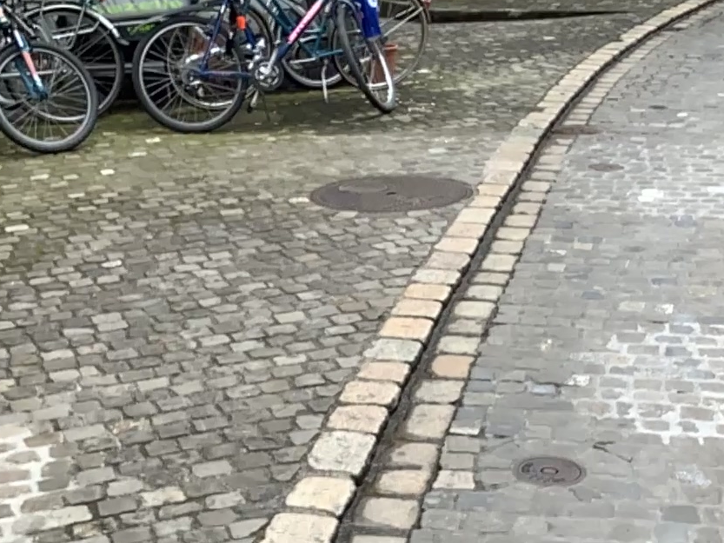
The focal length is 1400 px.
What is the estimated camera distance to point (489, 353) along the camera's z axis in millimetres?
4170

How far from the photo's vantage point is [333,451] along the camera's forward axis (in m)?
3.45

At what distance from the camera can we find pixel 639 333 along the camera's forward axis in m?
4.30

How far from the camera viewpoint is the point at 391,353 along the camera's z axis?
413cm

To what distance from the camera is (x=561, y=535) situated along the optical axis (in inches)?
122

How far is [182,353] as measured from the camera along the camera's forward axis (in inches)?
164

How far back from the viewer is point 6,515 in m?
3.18
